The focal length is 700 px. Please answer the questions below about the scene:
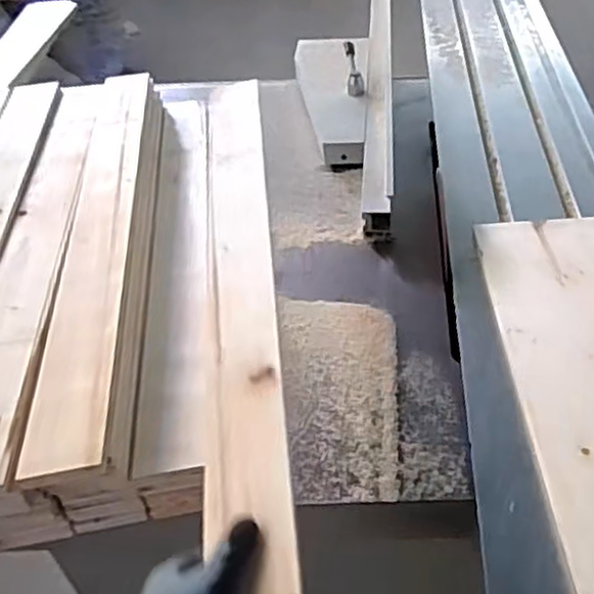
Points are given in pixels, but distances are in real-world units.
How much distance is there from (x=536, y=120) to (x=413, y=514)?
0.755 metres

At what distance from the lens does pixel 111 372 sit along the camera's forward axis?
2.279ft

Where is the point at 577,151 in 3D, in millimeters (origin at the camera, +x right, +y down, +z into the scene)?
(482, -250, 1137)

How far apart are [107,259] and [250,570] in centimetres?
41.9

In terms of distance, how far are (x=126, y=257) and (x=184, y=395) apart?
7.19 inches

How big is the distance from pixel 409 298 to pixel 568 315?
0.205 m

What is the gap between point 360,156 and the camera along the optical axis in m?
1.131

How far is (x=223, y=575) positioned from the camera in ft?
1.648

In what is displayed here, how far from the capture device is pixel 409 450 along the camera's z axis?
2.448 ft

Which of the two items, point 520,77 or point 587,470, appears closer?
point 587,470

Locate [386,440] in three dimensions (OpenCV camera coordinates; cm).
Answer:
(10.1, 15.5, 75.8)

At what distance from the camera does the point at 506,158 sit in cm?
113.4

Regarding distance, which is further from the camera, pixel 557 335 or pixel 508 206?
pixel 508 206

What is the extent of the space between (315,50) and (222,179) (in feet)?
1.961

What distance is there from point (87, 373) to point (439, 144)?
740mm

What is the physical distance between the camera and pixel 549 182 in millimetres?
1072

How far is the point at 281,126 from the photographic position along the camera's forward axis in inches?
49.01

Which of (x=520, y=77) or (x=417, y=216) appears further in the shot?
(x=520, y=77)

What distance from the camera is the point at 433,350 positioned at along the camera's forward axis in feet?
2.768

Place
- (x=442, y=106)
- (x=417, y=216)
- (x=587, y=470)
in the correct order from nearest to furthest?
(x=587, y=470) < (x=417, y=216) < (x=442, y=106)

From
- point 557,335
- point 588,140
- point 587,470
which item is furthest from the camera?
point 588,140

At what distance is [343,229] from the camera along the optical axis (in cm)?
104.4

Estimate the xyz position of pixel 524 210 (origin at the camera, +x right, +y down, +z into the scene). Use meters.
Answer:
(0.349, -0.133, 1.022)
